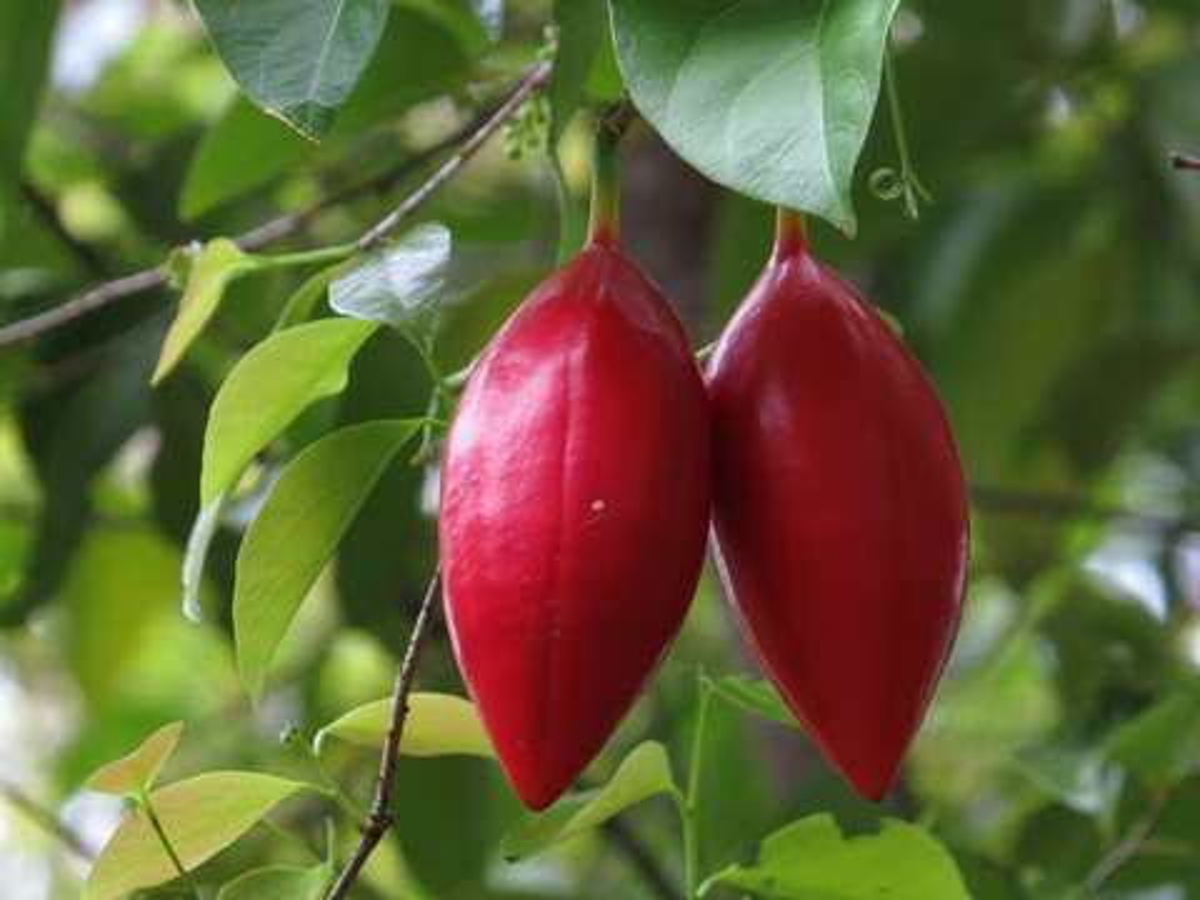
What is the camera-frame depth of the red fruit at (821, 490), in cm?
89.3
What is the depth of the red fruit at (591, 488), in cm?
88.4
